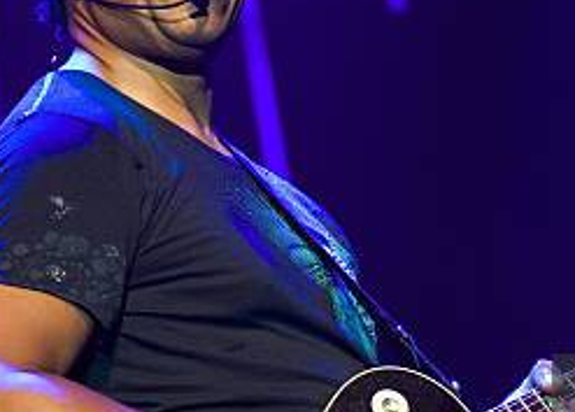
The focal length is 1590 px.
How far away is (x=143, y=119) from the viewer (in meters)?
2.79

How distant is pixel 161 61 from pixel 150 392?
787mm

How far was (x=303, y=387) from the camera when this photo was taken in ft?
8.70

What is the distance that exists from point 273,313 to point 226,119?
15.7 feet

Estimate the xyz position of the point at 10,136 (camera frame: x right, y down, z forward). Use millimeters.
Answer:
(-449, -113, 2644)

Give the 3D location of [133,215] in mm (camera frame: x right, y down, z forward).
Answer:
(-243, 15, 2562)

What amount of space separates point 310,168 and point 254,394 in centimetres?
493

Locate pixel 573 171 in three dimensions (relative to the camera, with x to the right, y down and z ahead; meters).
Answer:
(1.41, -0.17, 7.76)

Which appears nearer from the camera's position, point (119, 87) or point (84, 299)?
point (84, 299)

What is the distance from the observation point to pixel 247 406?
2.60 m

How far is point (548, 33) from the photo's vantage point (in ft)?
25.8

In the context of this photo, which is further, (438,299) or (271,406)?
(438,299)

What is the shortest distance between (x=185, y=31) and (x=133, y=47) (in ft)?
0.38

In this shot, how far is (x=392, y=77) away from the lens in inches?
304

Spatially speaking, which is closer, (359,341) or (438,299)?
(359,341)

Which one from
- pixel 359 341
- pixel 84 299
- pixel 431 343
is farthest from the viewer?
pixel 431 343

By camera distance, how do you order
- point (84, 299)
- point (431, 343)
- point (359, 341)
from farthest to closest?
point (431, 343) → point (359, 341) → point (84, 299)

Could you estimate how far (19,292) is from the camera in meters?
2.39

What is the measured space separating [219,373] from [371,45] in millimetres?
5226

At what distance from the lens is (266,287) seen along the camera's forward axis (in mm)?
2678

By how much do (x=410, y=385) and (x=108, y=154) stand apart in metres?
0.65

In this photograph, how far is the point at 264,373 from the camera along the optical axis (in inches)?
104

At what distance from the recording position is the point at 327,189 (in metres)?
7.51
